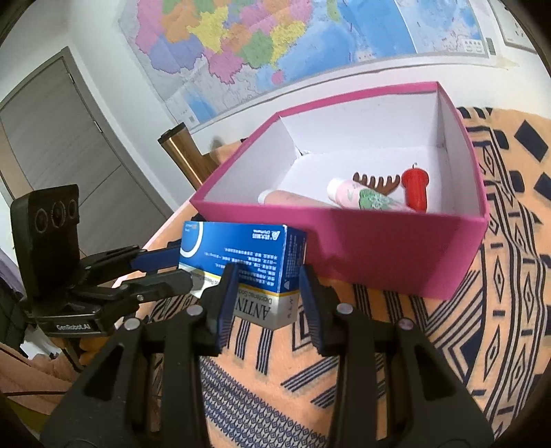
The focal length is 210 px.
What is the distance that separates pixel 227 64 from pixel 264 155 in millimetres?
272

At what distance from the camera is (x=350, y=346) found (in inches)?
2.20

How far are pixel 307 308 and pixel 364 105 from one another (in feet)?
0.984

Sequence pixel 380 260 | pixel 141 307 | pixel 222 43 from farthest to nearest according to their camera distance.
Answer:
pixel 222 43, pixel 141 307, pixel 380 260

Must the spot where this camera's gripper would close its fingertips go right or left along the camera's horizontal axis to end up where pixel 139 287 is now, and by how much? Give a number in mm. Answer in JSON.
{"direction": "left", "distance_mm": 87}

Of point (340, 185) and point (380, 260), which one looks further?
point (340, 185)

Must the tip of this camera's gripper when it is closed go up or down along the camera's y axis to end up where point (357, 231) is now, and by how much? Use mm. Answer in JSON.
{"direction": "up", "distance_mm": 27}

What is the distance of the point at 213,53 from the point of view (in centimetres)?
38.7

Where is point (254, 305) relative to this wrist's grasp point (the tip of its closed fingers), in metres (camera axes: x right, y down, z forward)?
(-0.009, 0.015, -0.013)

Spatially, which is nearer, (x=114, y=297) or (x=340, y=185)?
(x=114, y=297)

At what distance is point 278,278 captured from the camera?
109 millimetres

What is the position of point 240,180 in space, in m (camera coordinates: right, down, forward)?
(-0.041, -0.055, 0.318)

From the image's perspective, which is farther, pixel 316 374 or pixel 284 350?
pixel 284 350

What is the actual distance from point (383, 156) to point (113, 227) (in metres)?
1.495

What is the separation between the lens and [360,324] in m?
0.066

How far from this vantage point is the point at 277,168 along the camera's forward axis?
0.376 meters

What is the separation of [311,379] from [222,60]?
1.924 feet

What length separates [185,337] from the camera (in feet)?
0.201

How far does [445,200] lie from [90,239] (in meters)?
1.604

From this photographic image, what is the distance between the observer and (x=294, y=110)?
0.340m

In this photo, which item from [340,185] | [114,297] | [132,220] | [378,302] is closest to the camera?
[114,297]

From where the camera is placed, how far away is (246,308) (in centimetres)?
11.9

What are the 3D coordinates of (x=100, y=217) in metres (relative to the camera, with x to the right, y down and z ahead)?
(-1.098, 0.009, 1.076)

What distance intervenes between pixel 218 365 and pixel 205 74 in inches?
24.04

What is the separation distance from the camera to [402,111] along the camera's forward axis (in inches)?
9.15

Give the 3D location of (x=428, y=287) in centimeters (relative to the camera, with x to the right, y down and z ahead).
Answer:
(12.7, 5.6, 12.5)

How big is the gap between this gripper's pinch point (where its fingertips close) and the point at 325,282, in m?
0.103
